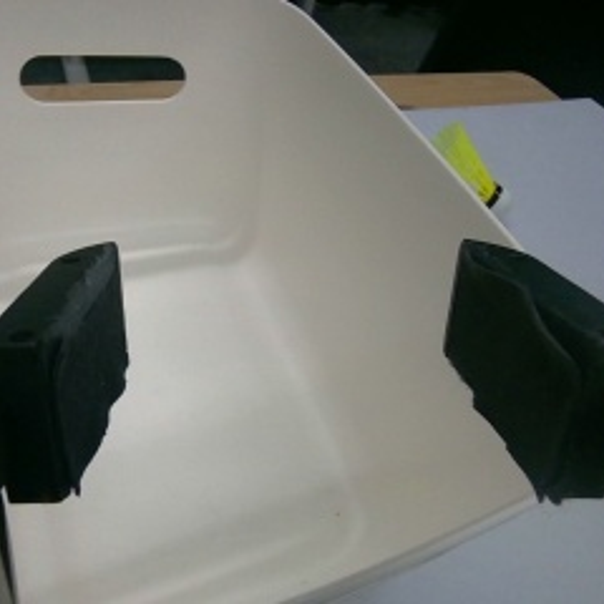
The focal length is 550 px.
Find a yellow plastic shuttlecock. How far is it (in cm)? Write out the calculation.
Location: (459, 142)
Opposite edges: (443, 128), (506, 206)
Size in pixels = √((506 - 443)² + (206 - 128)²) = 100 px
Physical size ≈ 7.8 cm
Depth = focal length · physical size / size in pixels = 550 · 7.8 / 100 = 42.9 cm
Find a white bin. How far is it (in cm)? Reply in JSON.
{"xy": [303, 464], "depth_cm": 26.8}
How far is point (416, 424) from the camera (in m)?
0.236
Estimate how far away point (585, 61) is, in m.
1.066
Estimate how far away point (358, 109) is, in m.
0.235
